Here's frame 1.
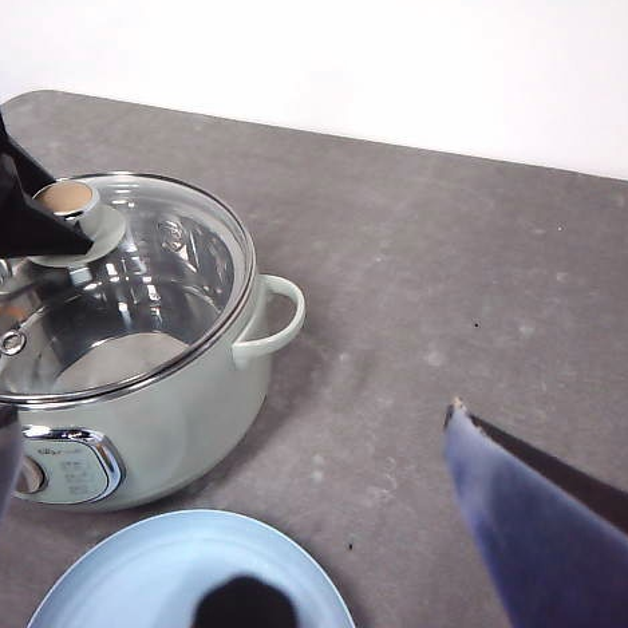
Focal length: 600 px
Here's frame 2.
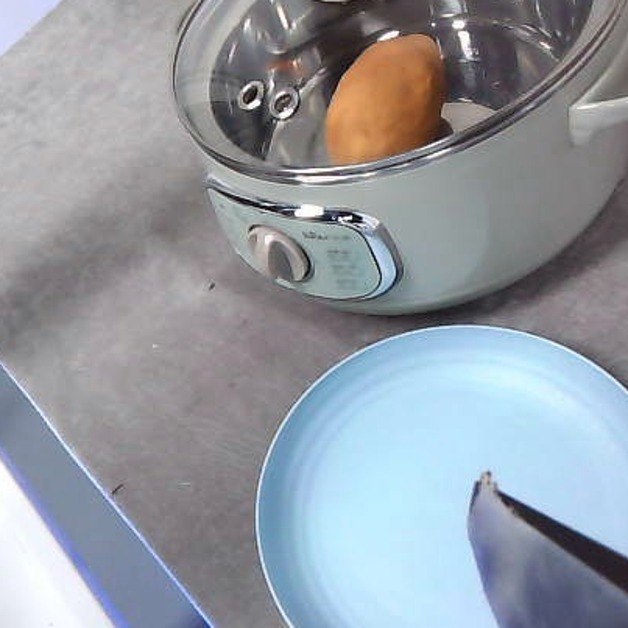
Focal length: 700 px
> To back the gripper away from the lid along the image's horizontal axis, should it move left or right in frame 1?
right
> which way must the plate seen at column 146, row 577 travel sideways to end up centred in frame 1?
right
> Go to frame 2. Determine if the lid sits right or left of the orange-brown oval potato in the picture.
left
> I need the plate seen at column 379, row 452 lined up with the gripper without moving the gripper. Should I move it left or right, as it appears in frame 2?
left
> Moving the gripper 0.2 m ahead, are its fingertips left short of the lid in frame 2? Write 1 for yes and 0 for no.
1
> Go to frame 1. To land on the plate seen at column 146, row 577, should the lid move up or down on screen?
down
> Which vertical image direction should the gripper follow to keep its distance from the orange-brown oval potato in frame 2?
down
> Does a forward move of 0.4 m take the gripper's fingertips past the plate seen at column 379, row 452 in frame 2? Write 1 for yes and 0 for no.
1
